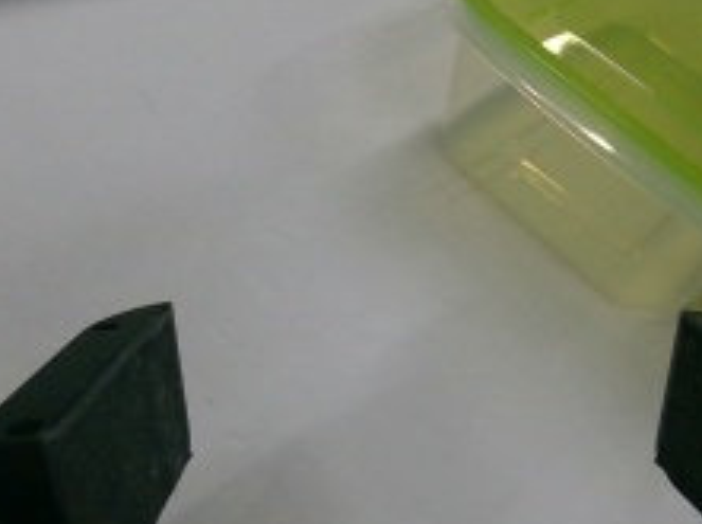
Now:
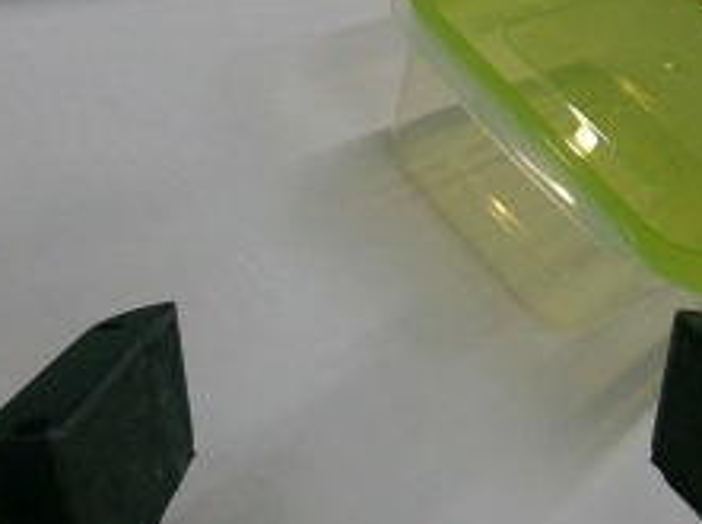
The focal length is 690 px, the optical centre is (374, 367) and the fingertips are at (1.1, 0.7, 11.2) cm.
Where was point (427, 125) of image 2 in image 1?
[478, 114]
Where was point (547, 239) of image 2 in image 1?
[616, 220]
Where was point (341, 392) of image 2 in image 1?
[389, 387]
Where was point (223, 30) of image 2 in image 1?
[264, 32]
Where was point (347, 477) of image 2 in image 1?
[391, 472]
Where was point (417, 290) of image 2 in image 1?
[475, 284]
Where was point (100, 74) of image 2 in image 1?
[137, 82]
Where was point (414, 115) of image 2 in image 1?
[465, 105]
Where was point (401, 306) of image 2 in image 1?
[457, 300]
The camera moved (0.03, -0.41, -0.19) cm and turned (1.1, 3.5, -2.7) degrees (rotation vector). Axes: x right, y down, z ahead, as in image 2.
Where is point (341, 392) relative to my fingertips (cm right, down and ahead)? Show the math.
Match in image 1: (389, 387)
Lens distortion: small
With the camera's turn undone = (389, 387) rotated by (-1.1, -3.5, 2.7) degrees = (346, 400)
Parallax in y = 400 - 392 = 8 px, too small to triangulate
Estimated depth: about 15.9 cm
Right of the camera = (x - centre x) * depth / focal length = (341 - 374) * 15.9 / 690 = -0.8 cm
Down from the camera = (y - centre y) * depth / focal length = (392 - 367) * 15.9 / 690 = 0.6 cm
Offset = (right, down, depth) - fingertips = (-0.8, 0.6, 15.9) - (1.1, 0.7, 11.2) = (-1.9, -0.1, 4.7) cm
Between the fingers? no
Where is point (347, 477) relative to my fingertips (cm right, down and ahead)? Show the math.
Match in image 1: (391, 472)
Lens distortion: small
With the camera's turn undone = (391, 472) rotated by (-1.1, -3.5, 2.7) degrees = (344, 485)
Parallax in y = 485 - 477 = 8 px, too small to triangulate
Estimated depth: about 14.9 cm
Right of the camera = (x - centre x) * depth / focal length = (347 - 374) * 14.9 / 690 = -0.6 cm
Down from the camera = (y - centre y) * depth / focal length = (477 - 367) * 14.9 / 690 = 2.4 cm
Offset = (right, down, depth) - fingertips = (-0.6, 2.4, 14.9) - (1.1, 0.7, 11.2) = (-1.7, 1.7, 3.7) cm
Between the fingers? no
